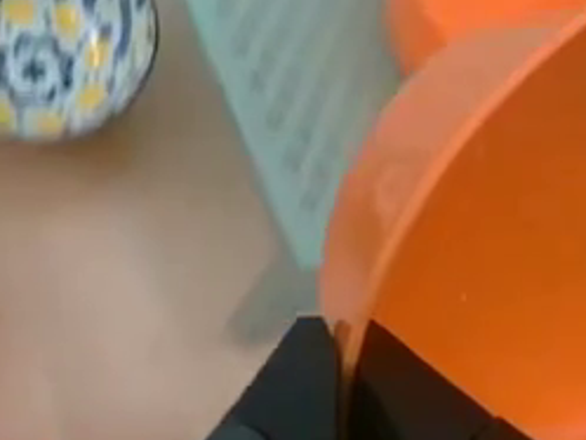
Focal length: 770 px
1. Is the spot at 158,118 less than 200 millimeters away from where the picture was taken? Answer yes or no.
No.
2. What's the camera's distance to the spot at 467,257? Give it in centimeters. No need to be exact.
The camera is 15 centimeters from the spot at 467,257.
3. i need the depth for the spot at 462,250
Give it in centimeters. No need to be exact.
Around 14 centimeters.
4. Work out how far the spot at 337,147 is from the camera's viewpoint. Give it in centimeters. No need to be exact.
27 centimeters from the camera.
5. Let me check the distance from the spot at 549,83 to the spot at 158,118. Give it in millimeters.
roughly 303 millimeters
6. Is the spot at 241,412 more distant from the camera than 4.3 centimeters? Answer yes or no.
Yes.
